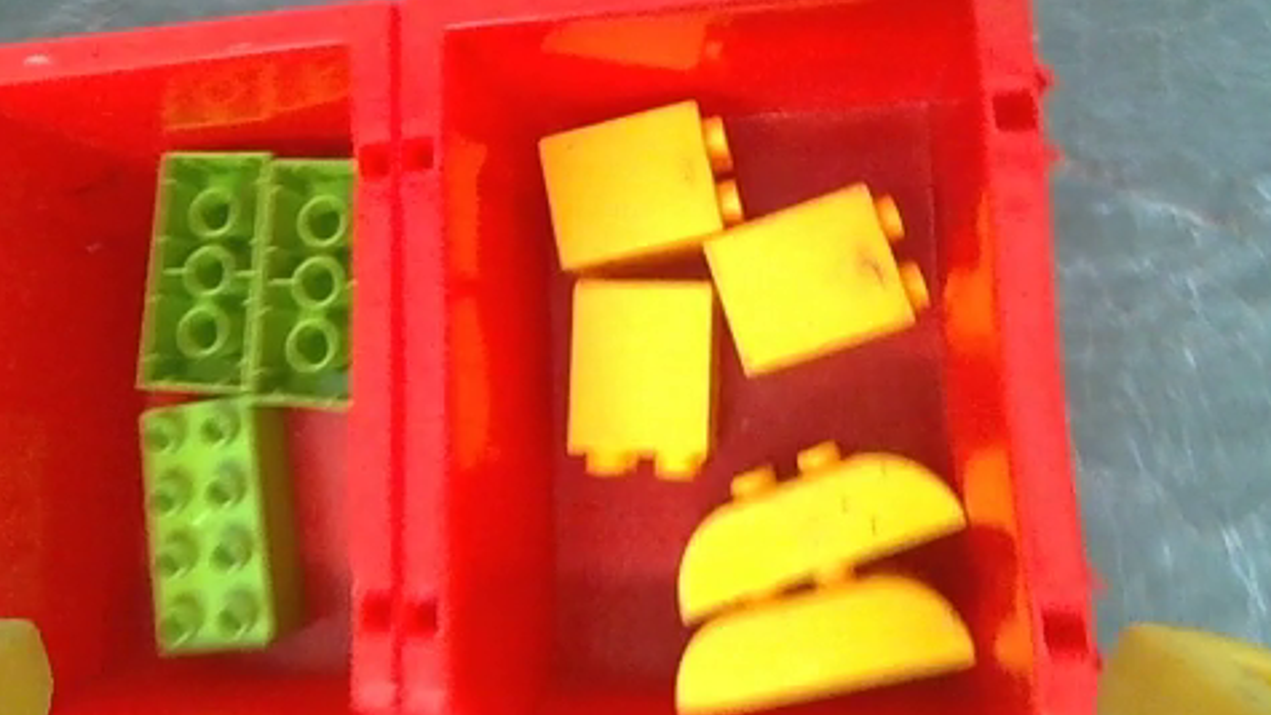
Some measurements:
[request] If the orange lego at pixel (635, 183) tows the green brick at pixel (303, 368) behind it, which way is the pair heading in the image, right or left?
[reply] Right.
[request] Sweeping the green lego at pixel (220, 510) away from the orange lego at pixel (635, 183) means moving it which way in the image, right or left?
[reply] Left.
